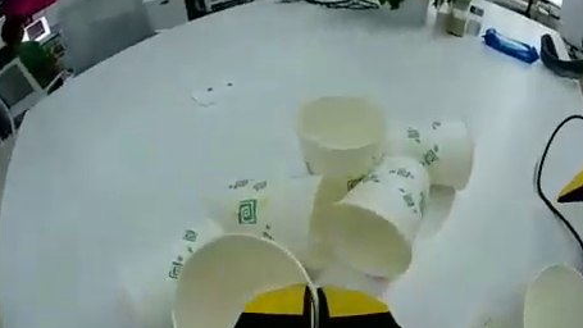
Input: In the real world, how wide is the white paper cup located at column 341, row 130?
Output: 6.4cm
